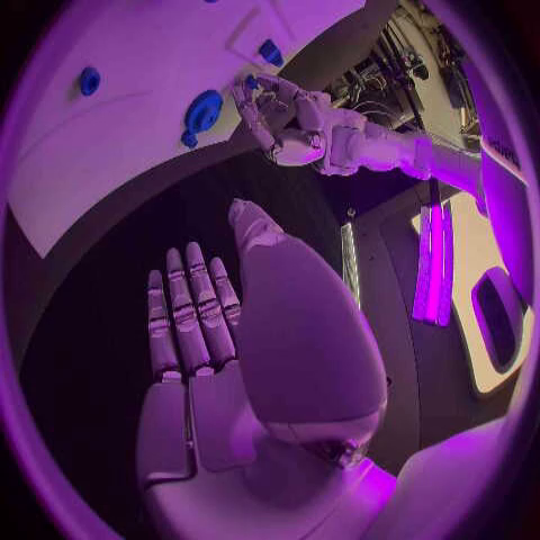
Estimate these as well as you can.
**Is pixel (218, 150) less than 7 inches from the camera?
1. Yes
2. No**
2. No

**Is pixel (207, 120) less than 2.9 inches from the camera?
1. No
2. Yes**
1. No

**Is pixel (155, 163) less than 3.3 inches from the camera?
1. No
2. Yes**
1. No

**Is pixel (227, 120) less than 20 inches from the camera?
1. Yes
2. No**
1. Yes

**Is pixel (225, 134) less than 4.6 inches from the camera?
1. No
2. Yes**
1. No

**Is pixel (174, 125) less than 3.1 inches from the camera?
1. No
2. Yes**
1. No

